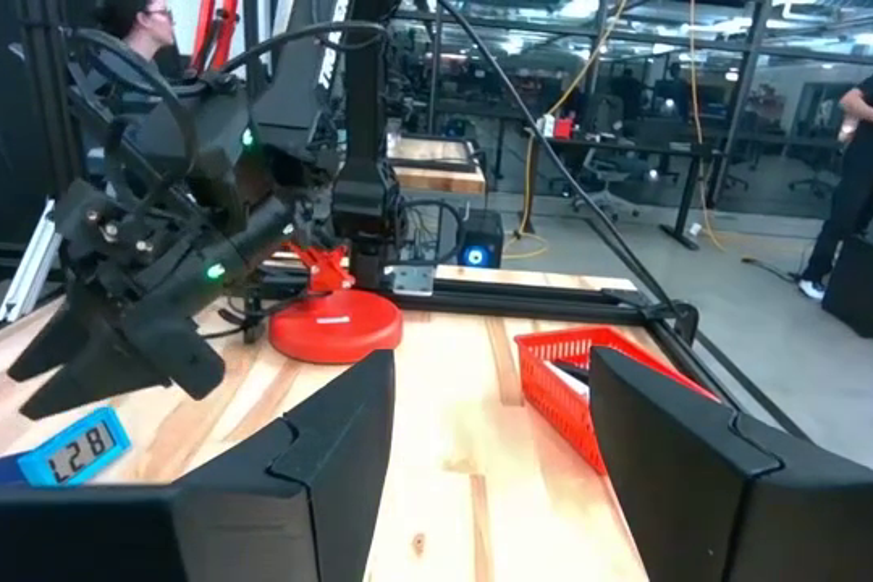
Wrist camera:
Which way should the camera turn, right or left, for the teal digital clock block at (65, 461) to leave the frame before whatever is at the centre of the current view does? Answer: right
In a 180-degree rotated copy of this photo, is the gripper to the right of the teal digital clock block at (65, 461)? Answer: no
